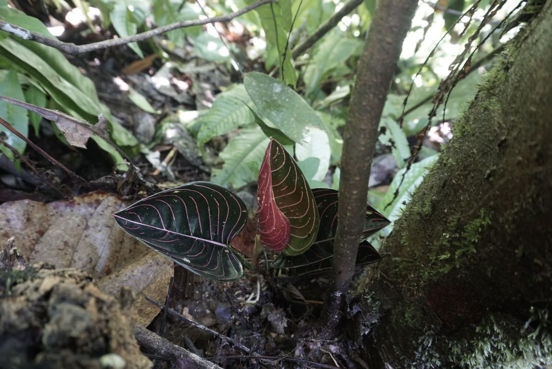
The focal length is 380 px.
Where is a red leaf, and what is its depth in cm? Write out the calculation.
Pixel: (270, 210)
Edge pixels: (270, 141), (277, 251)
Size in the image = sqrt((277 - 270)^2 + (251 - 141)^2) = 110 px
True size: about 11.1 cm
Distance from the camera = focal length * true size / size in the image = 380 * 11.1 / 110 = 38.3 cm
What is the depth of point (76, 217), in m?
0.498
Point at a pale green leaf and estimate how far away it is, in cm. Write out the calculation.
Pixel: (281, 106)
Edge pixels: (245, 75), (324, 130)
Size in the image = sqrt((324 - 245)^2 + (130 - 75)^2) = 96 px
True size: about 12.1 cm
Distance from the camera = focal length * true size / size in the image = 380 * 12.1 / 96 = 47.9 cm
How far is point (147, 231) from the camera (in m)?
0.405
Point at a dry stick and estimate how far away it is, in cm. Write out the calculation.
Pixel: (198, 325)
Edge pixels: (146, 298), (250, 351)
Size in the image = sqrt((250 - 146)^2 + (351 - 298)^2) = 117 px
True size: about 12.6 cm
Distance from the camera = focal length * true size / size in the image = 380 * 12.6 / 117 = 40.9 cm
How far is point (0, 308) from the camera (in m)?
0.233
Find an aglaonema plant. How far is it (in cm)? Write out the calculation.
Pixel: (224, 216)
Edge pixels: (118, 223), (387, 221)
Size in the image = sqrt((387 - 118)^2 + (223 - 221)^2) = 269 px
True size: about 29.3 cm
Distance from the camera = focal length * true size / size in the image = 380 * 29.3 / 269 = 41.4 cm
